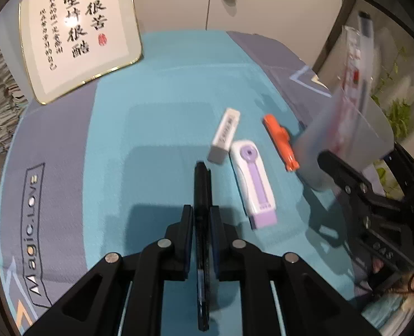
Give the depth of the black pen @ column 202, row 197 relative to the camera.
4.9 inches
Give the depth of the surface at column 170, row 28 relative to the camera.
16.1 inches
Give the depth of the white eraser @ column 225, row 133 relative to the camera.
6.1 inches
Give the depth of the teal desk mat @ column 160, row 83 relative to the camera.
7.6 inches
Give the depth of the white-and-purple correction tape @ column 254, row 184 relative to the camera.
5.2 inches
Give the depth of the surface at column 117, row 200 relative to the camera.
5.0 inches
